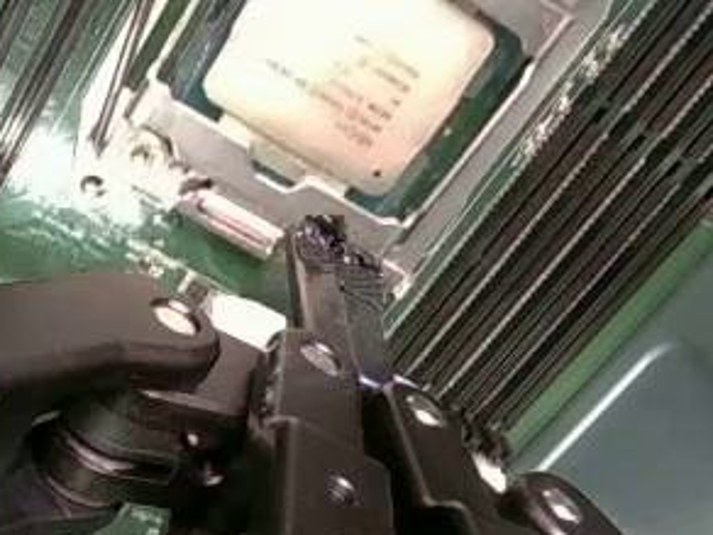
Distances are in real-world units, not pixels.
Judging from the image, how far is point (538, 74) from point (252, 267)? about 2.7 inches
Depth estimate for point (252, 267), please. about 8.0 inches
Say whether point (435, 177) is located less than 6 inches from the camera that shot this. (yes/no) no
